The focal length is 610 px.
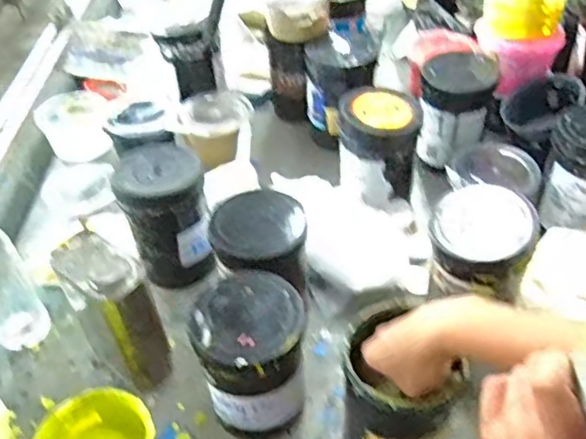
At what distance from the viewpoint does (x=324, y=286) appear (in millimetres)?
799

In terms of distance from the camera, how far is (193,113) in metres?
1.007

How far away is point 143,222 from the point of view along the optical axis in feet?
2.404

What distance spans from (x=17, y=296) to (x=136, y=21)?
0.924 m

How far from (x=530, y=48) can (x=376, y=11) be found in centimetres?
53.8

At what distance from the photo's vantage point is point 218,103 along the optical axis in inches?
40.20

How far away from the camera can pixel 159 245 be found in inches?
29.92

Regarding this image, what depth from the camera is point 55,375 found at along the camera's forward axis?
2.426 feet

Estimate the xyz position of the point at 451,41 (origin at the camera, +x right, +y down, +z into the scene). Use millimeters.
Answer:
(301, -339, 1149)

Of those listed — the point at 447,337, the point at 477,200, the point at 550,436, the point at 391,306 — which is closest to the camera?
the point at 550,436

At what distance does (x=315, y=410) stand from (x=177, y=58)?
2.058ft

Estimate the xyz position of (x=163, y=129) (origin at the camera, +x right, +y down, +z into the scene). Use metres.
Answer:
(-0.208, -0.144, 0.974)

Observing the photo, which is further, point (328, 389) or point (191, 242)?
point (191, 242)

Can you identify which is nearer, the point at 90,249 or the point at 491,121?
the point at 90,249

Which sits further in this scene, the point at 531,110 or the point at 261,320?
the point at 531,110

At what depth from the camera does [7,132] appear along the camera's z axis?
1.125 meters

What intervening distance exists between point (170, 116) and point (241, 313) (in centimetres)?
51.3

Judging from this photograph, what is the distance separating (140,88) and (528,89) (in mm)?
711

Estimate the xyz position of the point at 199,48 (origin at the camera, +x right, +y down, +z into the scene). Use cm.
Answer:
(-15.6, -28.5, 100.7)

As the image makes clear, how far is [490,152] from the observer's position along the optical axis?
2.943 feet

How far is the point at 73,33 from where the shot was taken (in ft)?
4.320

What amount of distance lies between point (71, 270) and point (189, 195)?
16.6 cm

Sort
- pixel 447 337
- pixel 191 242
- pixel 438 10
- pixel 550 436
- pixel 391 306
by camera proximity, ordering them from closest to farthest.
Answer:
pixel 550 436
pixel 447 337
pixel 391 306
pixel 191 242
pixel 438 10
